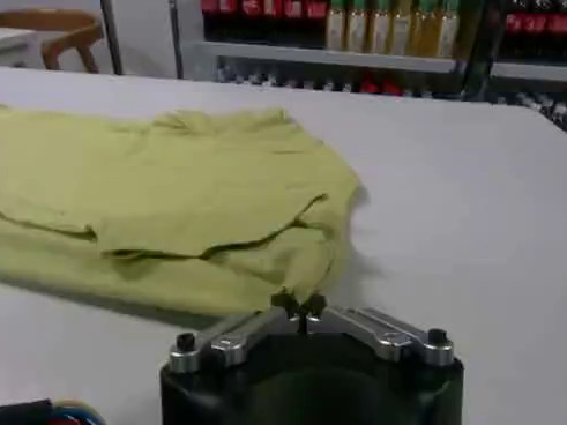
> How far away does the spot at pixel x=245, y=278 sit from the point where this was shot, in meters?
Close to 0.271 m.
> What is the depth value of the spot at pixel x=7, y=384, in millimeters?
It's 205 mm away.
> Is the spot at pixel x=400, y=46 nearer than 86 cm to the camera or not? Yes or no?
No.
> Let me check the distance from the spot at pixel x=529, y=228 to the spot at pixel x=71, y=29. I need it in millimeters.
They're about 2003 mm apart.
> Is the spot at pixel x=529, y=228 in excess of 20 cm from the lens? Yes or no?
Yes.
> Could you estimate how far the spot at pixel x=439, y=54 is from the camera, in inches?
49.6 in or so.
